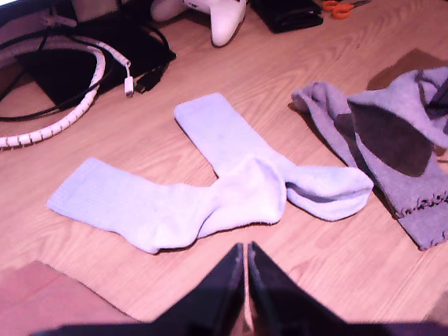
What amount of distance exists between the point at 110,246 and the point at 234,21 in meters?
0.38

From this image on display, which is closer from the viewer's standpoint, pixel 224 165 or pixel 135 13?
pixel 224 165

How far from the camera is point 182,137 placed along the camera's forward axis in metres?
0.43

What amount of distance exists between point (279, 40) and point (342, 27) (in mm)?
110

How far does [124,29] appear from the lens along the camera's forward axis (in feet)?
1.89

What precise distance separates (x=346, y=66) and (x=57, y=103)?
392mm

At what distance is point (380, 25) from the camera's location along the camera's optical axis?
576 mm

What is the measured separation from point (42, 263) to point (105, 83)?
10.58 inches

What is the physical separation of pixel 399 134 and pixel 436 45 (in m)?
0.28

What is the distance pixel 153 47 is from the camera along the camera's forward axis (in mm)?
543

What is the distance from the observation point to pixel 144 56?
526 mm

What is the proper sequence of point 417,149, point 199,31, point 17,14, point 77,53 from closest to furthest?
point 417,149, point 17,14, point 77,53, point 199,31

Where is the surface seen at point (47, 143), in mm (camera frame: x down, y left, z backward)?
(-29, 207, -428)

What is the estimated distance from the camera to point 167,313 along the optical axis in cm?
8.4

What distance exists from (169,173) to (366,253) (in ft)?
0.71

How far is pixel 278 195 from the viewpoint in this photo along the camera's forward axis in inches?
12.93

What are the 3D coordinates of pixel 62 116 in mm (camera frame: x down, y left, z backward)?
(-65, 203, -459)

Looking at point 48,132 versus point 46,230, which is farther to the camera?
point 48,132

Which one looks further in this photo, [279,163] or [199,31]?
[199,31]

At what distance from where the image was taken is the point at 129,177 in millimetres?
385

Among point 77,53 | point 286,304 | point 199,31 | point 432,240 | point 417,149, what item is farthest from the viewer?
point 199,31

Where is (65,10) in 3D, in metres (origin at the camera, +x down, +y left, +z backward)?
(-0.226, 0.228, -0.527)

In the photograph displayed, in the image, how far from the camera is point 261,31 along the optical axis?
576 mm
